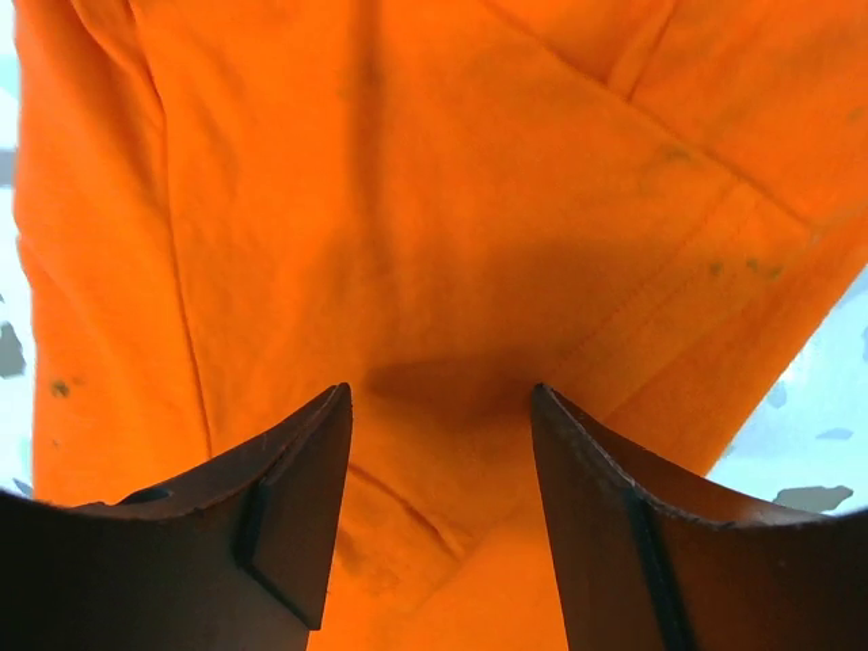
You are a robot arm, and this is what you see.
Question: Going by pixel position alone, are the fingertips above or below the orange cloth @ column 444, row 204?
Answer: below

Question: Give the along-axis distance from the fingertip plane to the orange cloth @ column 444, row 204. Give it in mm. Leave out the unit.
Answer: 32

